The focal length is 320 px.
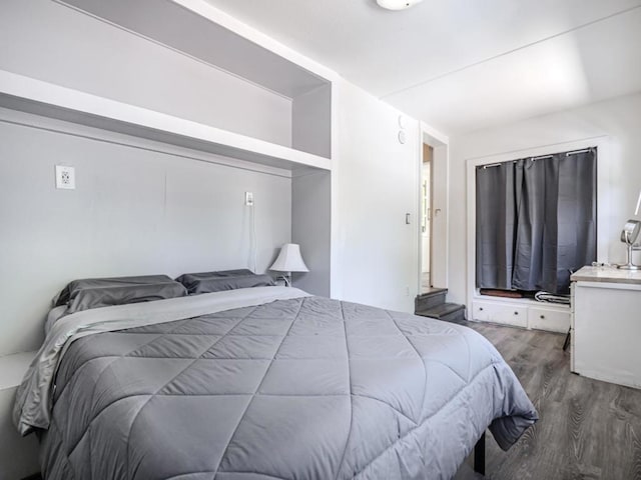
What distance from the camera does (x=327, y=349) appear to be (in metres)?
1.17

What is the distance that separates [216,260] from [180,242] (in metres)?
0.33

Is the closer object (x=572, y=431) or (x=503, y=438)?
(x=503, y=438)

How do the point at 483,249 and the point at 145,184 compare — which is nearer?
the point at 145,184

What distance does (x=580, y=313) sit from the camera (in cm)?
262

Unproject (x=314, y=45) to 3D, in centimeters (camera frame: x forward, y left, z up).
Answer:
(247, 4, 151)

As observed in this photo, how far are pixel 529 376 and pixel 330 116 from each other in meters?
2.73

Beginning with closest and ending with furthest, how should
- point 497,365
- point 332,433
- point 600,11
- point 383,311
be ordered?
point 332,433, point 497,365, point 383,311, point 600,11

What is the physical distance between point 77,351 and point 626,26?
3.75 meters

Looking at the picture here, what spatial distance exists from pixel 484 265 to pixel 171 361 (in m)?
4.15

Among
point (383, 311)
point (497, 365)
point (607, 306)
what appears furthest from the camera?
point (607, 306)

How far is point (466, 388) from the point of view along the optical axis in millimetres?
1188

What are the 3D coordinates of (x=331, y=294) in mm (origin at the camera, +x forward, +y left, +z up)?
(2807, -92, -480)

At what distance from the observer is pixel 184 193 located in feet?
7.72

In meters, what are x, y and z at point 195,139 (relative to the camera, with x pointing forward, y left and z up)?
(2.10, 0.82, 0.66)

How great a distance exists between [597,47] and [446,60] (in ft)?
3.65

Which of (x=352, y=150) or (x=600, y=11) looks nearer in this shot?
(x=600, y=11)

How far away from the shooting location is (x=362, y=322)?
5.05ft

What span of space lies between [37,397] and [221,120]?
209 cm

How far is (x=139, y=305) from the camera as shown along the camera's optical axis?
163 centimetres

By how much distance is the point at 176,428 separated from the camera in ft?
2.35

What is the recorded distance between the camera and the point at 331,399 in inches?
32.4

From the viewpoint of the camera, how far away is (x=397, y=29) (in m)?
2.26
